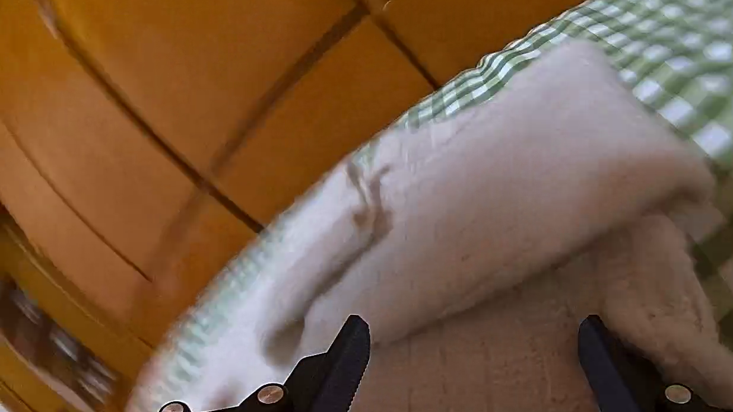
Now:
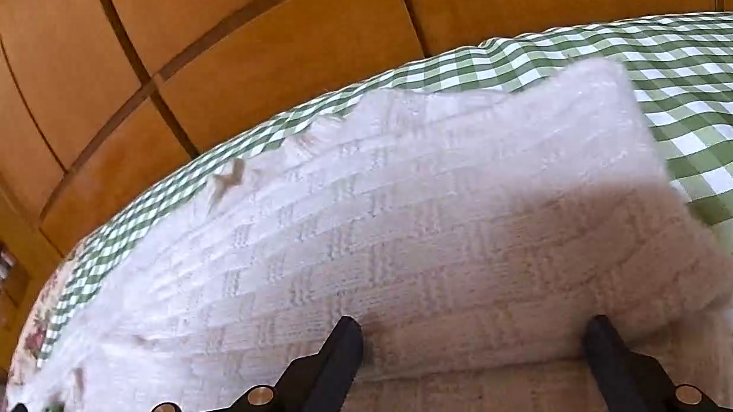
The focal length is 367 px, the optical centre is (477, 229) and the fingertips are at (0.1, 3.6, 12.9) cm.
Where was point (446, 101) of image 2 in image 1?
[445, 126]
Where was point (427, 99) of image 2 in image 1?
[430, 129]
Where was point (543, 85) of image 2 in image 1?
[522, 84]
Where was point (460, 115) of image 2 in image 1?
[458, 134]
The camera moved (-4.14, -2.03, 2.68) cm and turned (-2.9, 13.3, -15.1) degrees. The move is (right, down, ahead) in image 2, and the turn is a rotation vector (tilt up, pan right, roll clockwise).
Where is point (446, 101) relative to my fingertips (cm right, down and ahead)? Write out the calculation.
Same point in image 1: (445, 126)
Lens distortion: small
Without the rotation = (445, 126) rotated by (2.9, -13.3, 15.1) degrees = (388, 85)
Parallax in x = 388 - 446 = -58 px
Pixels from centre = 388 - 477 = -89 px
Depth = (focal length * move right - pixels from centre * move ahead) / parallax = (367 * (-4.14) - (-89) * 2.68) / (-58) = (-1519.38 - (-238.52)) / (-58) = -1280.86 / (-58) = 22.1 cm
Right of the camera ≈ -2.0 cm
Down from the camera ≈ -8.1 cm
From the fingertips = (right, down, depth) - fingertips = (-2.0, -8.1, 22.1) - (0.1, 3.6, 12.9) = (-2.1, -11.7, 9.2) cm
Between the fingers? no
